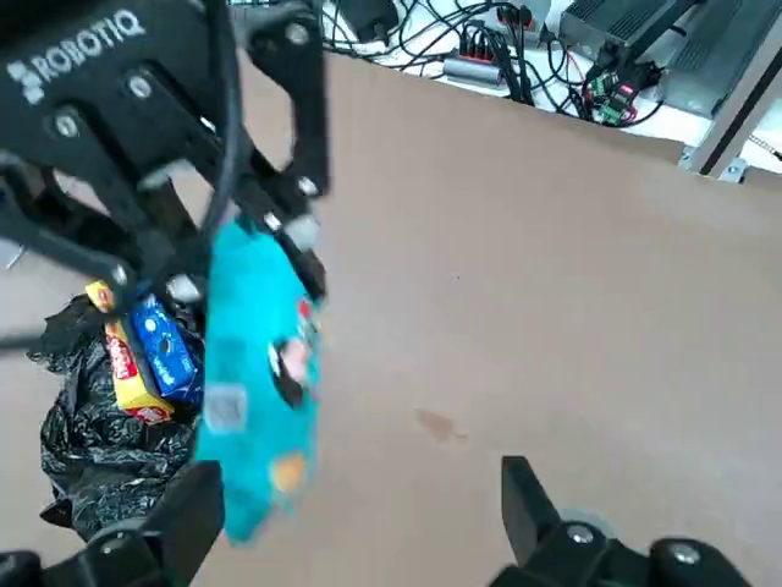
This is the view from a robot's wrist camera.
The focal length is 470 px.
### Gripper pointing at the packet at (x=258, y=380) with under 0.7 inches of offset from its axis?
nope

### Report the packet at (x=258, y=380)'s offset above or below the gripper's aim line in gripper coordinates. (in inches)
up: 0.9 inches

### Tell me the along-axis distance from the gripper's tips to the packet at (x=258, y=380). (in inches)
0.7 inches

